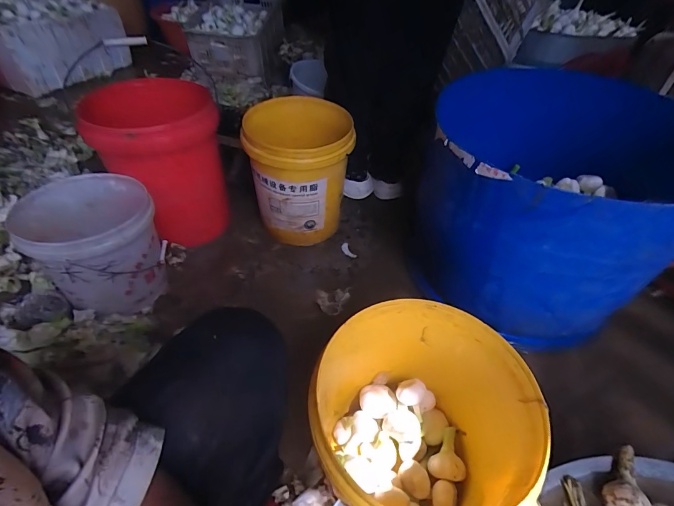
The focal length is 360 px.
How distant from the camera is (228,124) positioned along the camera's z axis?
123.1cm

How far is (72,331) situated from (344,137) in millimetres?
751

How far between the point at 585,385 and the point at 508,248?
1.384 ft

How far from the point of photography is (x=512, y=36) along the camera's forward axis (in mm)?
1127

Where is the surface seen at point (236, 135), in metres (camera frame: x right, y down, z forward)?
(-0.342, -0.400, 1.221)

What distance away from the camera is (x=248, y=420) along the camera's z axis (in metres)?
0.354

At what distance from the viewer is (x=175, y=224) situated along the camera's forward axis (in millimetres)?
1046

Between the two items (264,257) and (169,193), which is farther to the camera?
(264,257)

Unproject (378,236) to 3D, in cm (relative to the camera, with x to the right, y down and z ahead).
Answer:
(13.5, -5.4, 115.8)

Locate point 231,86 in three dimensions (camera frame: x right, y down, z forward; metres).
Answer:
(-0.530, -0.834, 1.792)

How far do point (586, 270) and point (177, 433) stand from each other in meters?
0.694

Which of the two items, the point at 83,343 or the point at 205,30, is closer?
the point at 83,343

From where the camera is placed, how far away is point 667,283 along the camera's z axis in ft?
3.554

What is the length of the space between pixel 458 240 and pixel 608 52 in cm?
119.5

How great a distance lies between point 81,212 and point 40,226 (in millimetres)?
106

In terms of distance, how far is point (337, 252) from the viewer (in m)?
1.095

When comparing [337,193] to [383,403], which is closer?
[383,403]

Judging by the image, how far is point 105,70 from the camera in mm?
1911

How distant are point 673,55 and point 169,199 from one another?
140.2 centimetres

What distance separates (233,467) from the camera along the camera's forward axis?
13.90 inches

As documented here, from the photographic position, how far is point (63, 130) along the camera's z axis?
4.757ft

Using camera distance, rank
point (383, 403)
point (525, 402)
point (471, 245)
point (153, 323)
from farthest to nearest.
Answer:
point (153, 323)
point (471, 245)
point (383, 403)
point (525, 402)

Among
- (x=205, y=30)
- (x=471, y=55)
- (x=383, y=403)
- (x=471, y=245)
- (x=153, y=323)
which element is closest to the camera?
(x=383, y=403)
